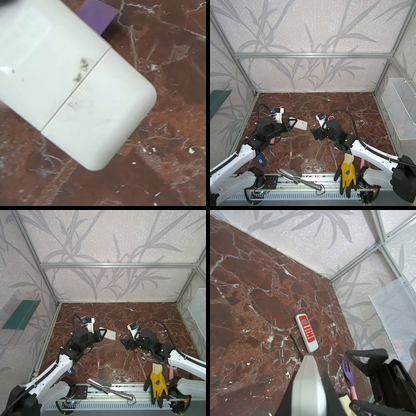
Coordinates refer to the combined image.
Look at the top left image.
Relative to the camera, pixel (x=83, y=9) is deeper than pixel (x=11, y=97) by 303mm.
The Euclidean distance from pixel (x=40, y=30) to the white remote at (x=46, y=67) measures 17mm.
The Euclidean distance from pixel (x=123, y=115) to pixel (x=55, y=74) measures 38mm.
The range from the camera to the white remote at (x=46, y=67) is 147mm.
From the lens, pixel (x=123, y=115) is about 150mm away.
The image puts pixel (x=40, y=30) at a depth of 145mm.
